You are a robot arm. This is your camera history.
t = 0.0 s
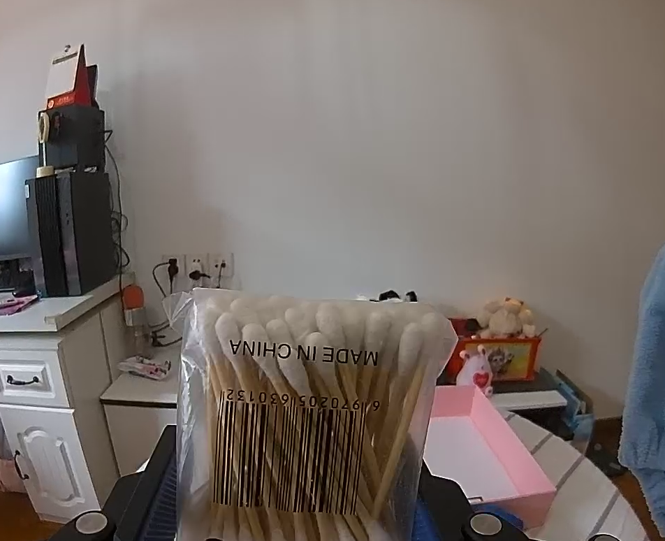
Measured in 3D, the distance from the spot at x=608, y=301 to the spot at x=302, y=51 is 6 ft.
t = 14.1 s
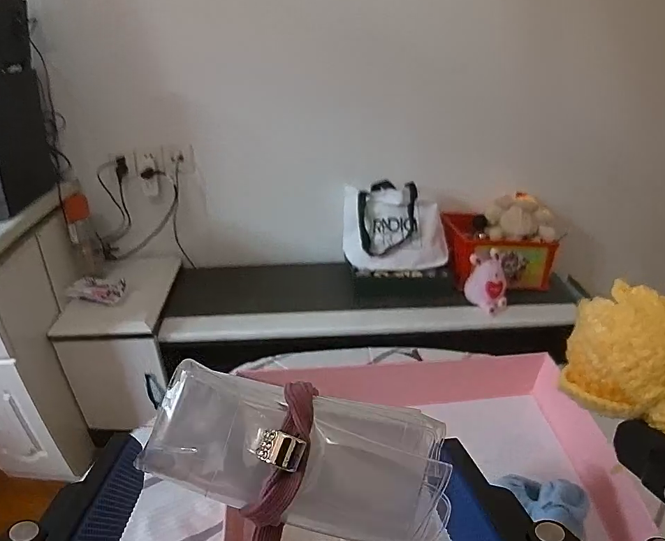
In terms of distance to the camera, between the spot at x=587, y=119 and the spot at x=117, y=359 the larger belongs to the spot at x=587, y=119.
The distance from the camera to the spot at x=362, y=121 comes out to 5 ft.
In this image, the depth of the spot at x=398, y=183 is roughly 5 ft.
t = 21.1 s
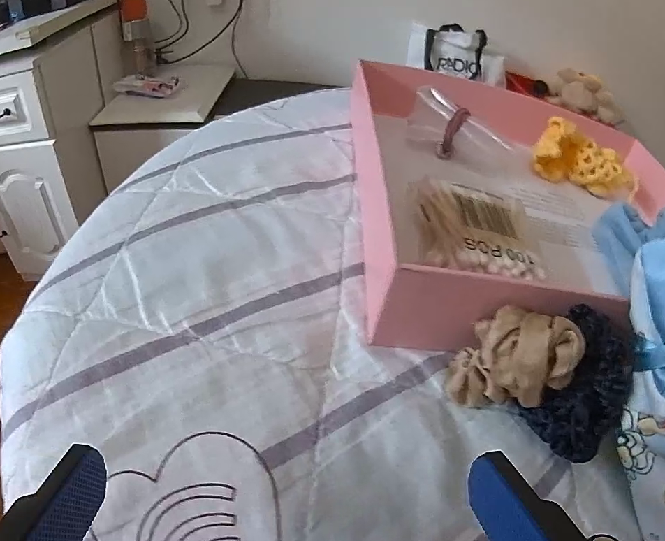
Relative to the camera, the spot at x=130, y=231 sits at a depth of 1 ft.
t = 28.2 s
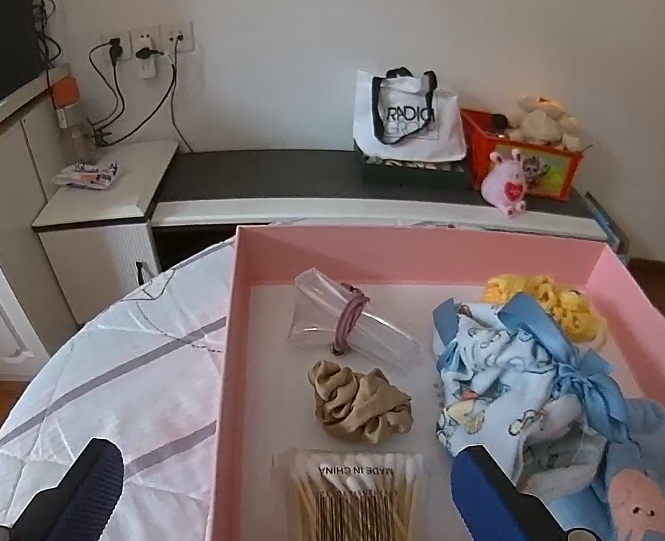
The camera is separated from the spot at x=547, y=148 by 4 ft.
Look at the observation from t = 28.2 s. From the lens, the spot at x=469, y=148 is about 4 ft away.
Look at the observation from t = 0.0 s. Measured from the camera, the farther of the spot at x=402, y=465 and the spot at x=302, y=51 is the spot at x=302, y=51.
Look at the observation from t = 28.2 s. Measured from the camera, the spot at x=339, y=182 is 4 ft away.
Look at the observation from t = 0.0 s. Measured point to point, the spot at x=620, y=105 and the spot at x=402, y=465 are 8 ft apart.
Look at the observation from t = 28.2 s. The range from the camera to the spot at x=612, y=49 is 4 ft.
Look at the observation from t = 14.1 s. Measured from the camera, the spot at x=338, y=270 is 5 ft away.
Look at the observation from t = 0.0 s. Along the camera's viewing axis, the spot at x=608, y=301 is 6 ft out.
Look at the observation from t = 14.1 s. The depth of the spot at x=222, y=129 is 5 ft.
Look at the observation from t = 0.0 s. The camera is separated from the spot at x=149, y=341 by 6 ft.
